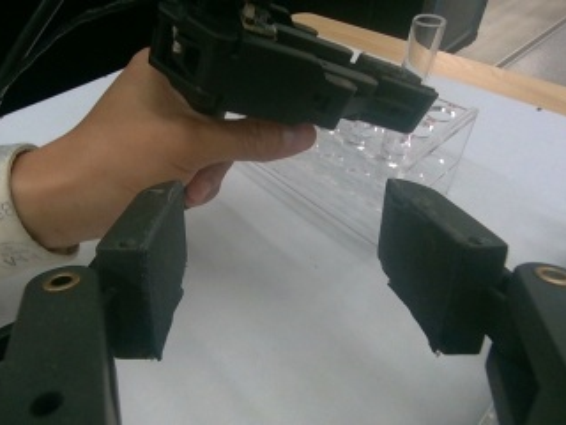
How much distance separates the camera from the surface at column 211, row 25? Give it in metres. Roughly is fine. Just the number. 0.14
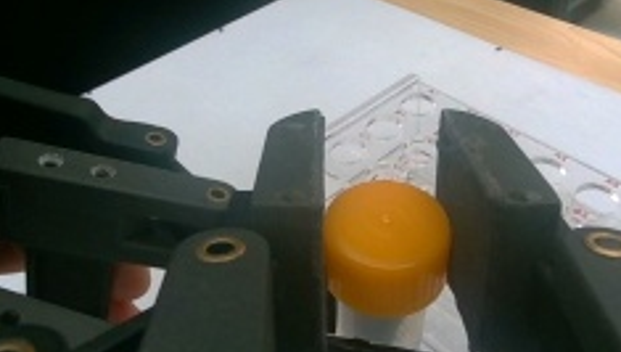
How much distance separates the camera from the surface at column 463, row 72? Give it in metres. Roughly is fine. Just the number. 0.42
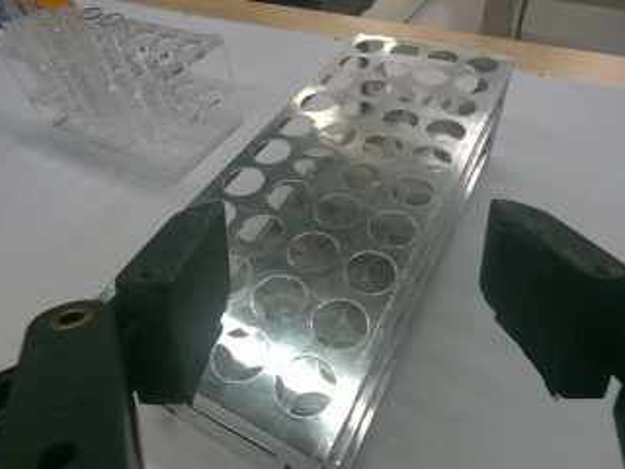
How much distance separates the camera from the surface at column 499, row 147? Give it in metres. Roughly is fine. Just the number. 0.31
